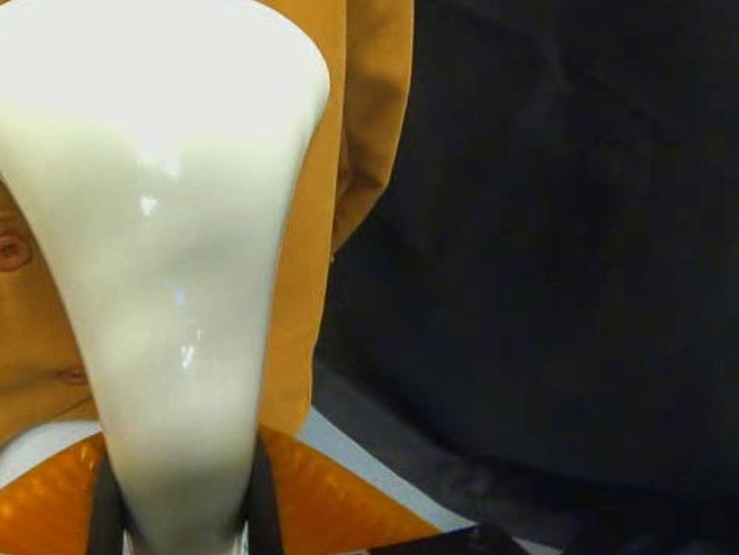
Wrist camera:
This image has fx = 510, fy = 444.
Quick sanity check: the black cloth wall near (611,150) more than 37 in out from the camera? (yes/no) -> No
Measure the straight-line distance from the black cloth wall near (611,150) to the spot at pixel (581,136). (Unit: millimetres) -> 38 mm
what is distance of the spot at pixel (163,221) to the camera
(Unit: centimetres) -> 9.8 cm
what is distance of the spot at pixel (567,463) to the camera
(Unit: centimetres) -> 66.7 cm
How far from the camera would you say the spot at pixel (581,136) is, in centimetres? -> 50.5 cm
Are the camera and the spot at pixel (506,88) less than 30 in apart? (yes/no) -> Yes
